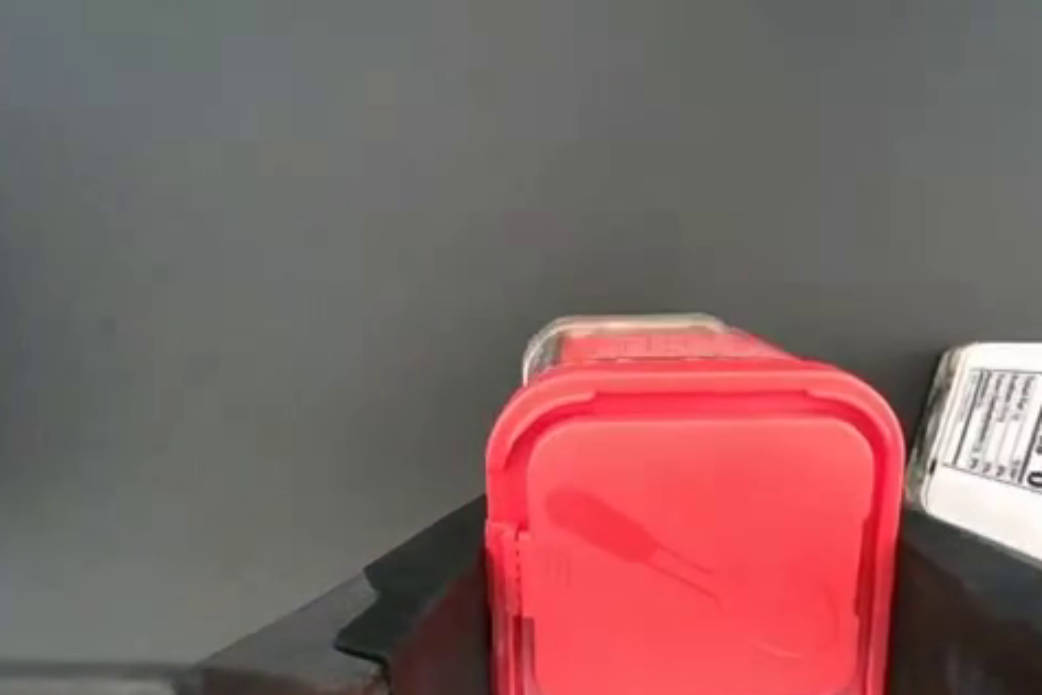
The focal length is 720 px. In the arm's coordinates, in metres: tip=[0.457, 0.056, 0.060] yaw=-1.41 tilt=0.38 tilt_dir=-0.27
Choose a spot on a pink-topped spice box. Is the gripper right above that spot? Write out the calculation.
Pink-topped spice box: at (689, 577)
Spot straight below the gripper: (680, 528)
Offset right in the picture ≈ -0.007 m
Offset up in the picture ≈ 0.000 m
Picture right, in the arm's axes = (cos(yaw), sin(yaw)) = (cos(-1.41), sin(-1.41)) = (0.160, -0.987)
Picture up, in the arm's axes = (-sin(yaw), cos(yaw)) = (0.987, 0.160)
Move = offset right · picture right + offset up · picture up = -0.007 · (0.160, -0.987) + 0.000 · (0.987, 0.160) = (-0.001, 0.007) m
New position = tip + move = (0.457, 0.056) + (-0.001, 0.007) = (0.456, 0.063) m
Distance to move = √((-0.001)² + 0.007²) = 0.007 m
Lined up (within 0.02 m)? 0.007 < 0.02, so yes
